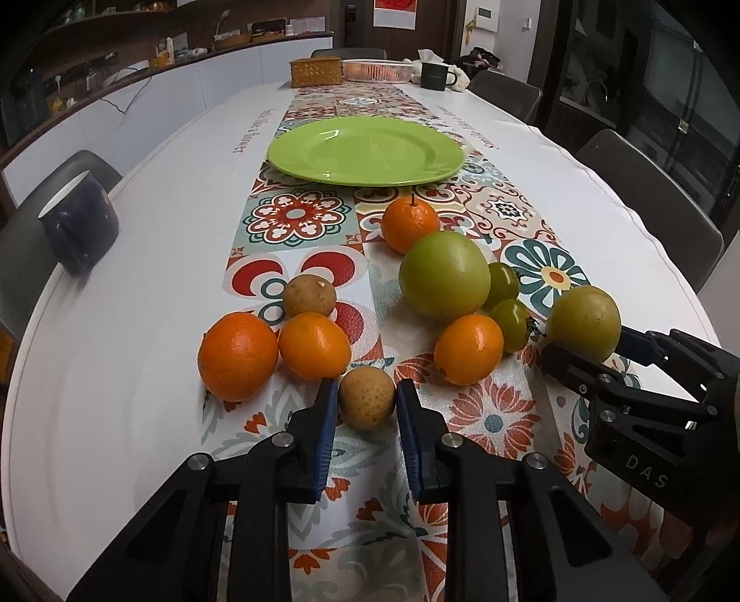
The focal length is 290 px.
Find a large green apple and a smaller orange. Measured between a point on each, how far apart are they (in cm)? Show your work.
Large green apple: at (443, 274), depth ≈ 13.0 cm
Smaller orange: at (468, 350), depth ≈ 12.2 cm
Gap across the image ≈ 3.6 cm
Depth gap = 13.0 - 12.2 = 0.8 cm
Total distance = √(gap across the image² + depth gap²) = √(3.6² + 0.8²) = 3.7 cm
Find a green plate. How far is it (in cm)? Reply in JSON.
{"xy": [348, 151], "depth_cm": 29.0}
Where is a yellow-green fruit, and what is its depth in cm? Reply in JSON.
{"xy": [584, 318], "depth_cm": 11.8}
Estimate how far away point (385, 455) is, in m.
0.12
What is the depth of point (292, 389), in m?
0.14
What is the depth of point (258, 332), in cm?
11.8
